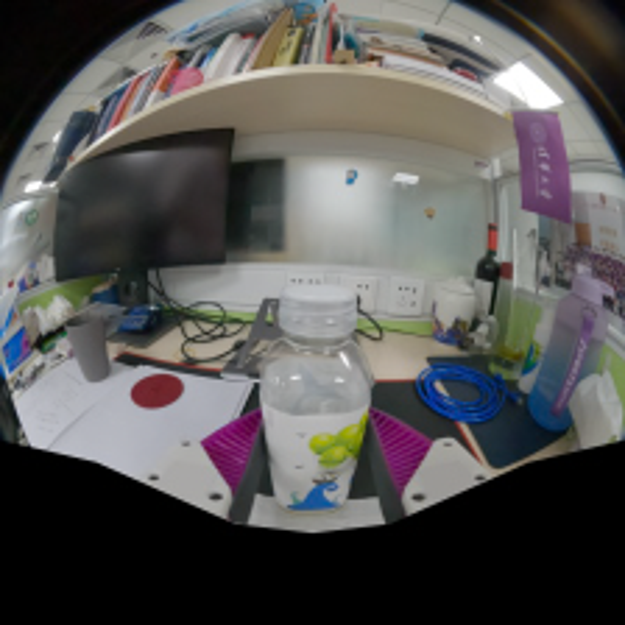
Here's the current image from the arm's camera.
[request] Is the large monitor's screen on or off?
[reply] Off
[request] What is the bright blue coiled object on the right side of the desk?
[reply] A blue cable
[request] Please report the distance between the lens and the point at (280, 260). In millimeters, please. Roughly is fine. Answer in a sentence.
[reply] The distance from the camera to the point at (280, 260) is 559 millimetres.
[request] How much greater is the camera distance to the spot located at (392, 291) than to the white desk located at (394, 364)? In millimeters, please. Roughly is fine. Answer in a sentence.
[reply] The front-to-back separation from the white desk located at (394, 364) back to the spot located at (392, 291) is 113 millimetres.
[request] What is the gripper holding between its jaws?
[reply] The gripper is holding a clear bottle with green fruit on its label.
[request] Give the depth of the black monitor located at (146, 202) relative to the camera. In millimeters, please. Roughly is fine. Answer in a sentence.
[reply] The z-distance from the camera to the black monitor located at (146, 202) is 400 millimetres.
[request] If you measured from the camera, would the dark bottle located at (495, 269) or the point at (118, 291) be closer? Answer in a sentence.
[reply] Between the dark bottle located at (495, 269) and the point at (118, 291), the one that comes first in depth is the dark bottle located at (495, 269).
